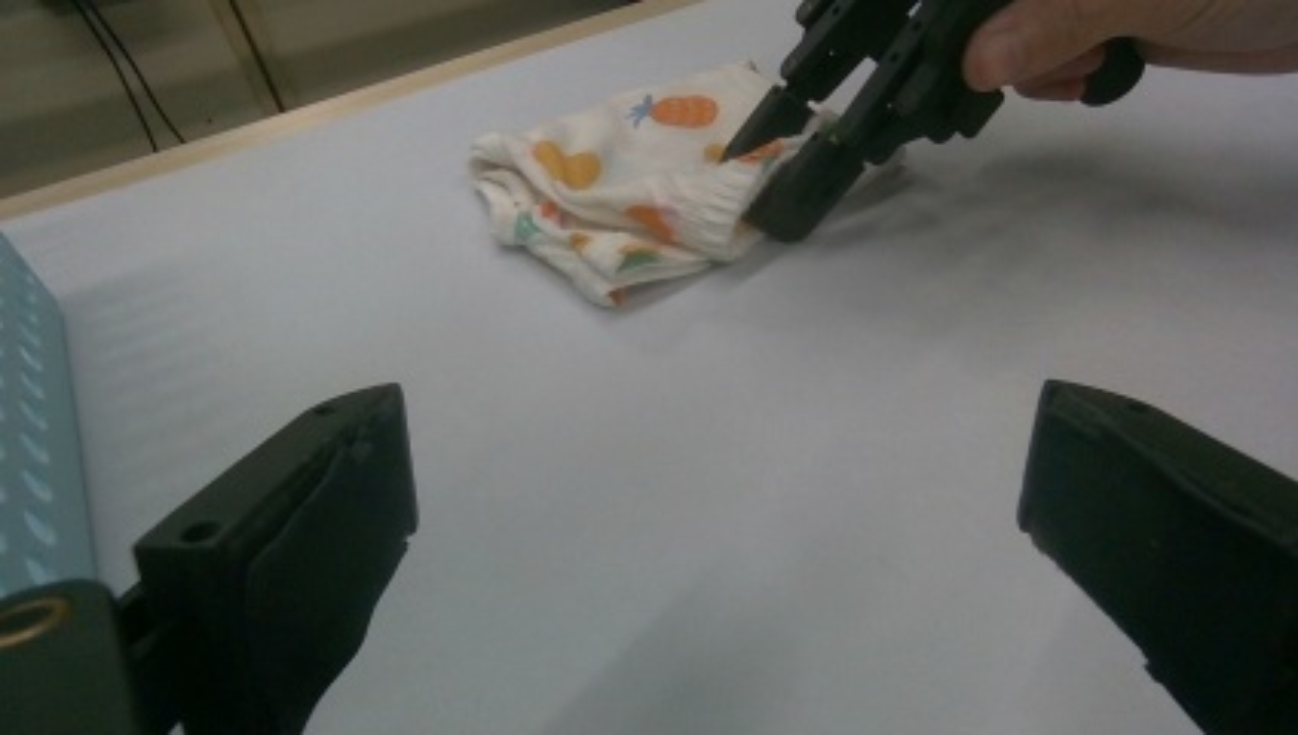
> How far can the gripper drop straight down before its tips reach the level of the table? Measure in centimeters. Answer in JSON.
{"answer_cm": 5.7}
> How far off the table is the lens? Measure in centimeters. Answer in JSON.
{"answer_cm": 14.1}
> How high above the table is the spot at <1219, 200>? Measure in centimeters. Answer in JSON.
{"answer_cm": 0.0}
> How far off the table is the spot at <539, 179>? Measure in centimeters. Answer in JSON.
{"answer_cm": 2.5}
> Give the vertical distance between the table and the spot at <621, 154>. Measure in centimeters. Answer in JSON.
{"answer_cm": 2.5}
